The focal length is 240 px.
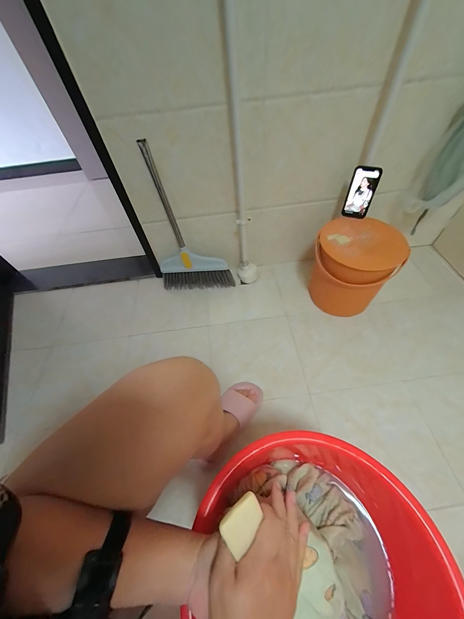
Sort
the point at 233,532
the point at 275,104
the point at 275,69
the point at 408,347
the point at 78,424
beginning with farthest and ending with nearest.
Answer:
the point at 408,347, the point at 275,104, the point at 275,69, the point at 78,424, the point at 233,532

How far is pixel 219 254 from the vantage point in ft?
3.22

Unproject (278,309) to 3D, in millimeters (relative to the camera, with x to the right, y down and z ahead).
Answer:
(185, -1, 922)

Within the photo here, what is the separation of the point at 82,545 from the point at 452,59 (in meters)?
1.17

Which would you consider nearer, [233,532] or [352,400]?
[233,532]

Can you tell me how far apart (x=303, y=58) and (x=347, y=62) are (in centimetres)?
12.2

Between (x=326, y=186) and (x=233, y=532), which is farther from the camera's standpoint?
(x=326, y=186)

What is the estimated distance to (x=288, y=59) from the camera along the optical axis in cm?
55.7

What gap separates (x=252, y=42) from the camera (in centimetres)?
50.7

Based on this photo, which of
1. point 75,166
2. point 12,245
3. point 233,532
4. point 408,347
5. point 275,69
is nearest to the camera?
point 233,532

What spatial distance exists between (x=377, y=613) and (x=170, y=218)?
1.04 metres

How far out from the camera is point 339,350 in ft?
2.67

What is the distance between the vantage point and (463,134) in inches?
25.54

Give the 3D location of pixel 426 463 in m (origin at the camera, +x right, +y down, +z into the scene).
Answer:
(0.510, 0.402, 0.611)

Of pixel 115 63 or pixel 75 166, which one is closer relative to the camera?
pixel 115 63

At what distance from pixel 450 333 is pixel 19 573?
1.15m

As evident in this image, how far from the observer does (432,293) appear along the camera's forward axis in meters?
0.92

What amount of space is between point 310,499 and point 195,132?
92.1cm

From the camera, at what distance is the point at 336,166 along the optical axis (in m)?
0.78

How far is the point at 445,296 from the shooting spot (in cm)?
90.9

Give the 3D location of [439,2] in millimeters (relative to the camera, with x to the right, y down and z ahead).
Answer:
(435, -643, 497)

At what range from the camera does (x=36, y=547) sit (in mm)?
241

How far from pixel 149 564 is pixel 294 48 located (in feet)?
3.12
